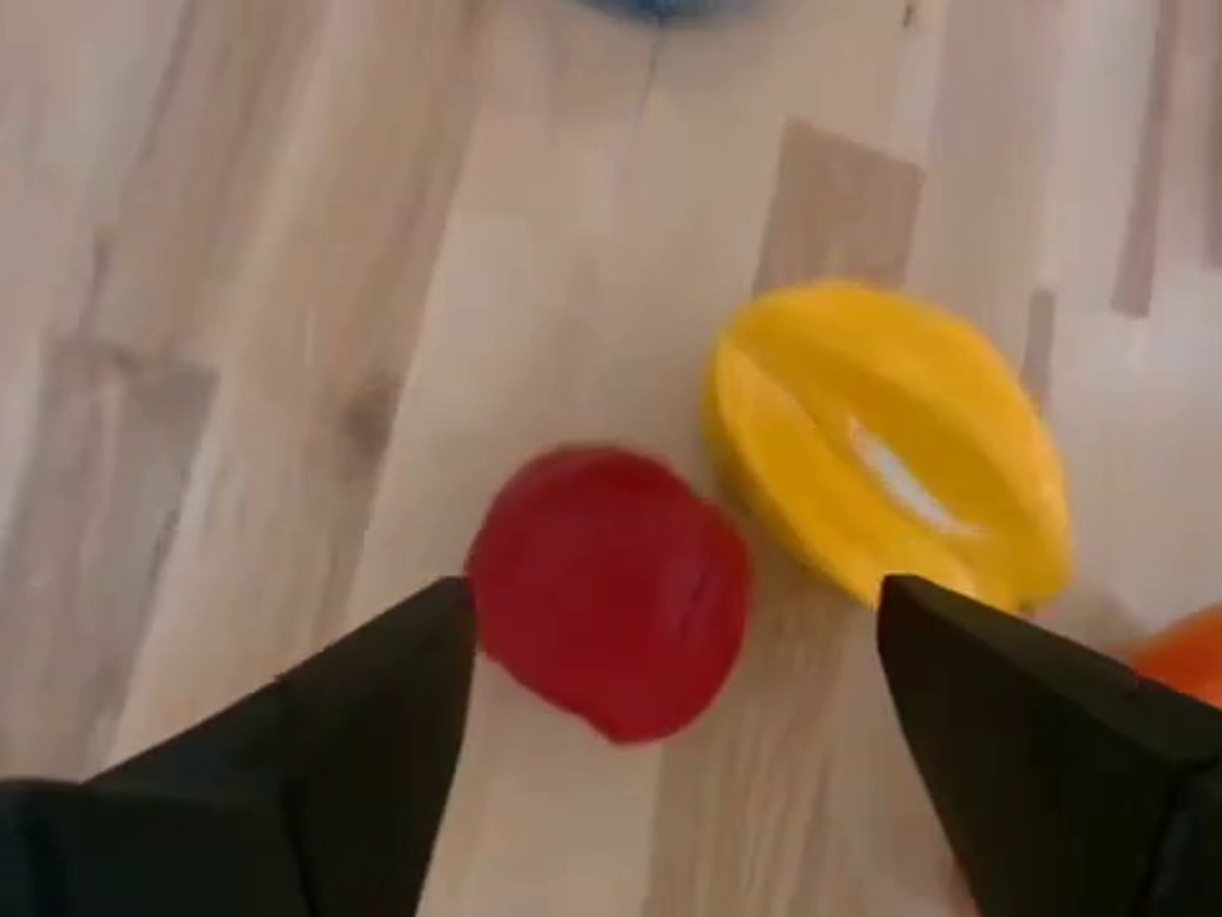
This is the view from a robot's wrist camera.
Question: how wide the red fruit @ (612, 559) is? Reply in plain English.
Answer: The red fruit @ (612, 559) is approximately 6cm in width.

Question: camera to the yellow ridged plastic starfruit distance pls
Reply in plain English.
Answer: In camera coordinates, the yellow ridged plastic starfruit has a depth of 19cm.

